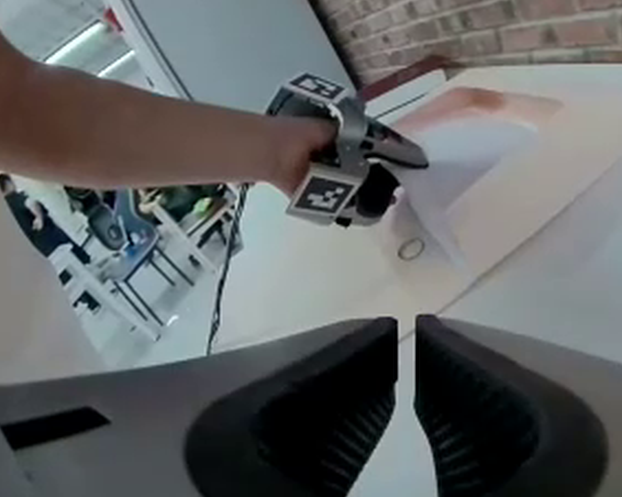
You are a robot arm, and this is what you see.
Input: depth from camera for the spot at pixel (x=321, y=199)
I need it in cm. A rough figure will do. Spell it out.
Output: Thirty-one centimetres
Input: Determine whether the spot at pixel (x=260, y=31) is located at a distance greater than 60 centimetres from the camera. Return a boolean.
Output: True
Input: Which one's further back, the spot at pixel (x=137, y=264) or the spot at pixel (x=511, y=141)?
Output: The spot at pixel (x=137, y=264)
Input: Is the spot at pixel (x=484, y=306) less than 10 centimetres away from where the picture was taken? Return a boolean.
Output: False
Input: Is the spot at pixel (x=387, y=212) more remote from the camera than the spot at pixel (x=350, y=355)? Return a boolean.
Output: True
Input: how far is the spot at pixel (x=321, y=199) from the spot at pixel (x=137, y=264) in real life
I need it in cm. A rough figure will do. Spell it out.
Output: Two hundred twenty-one centimetres
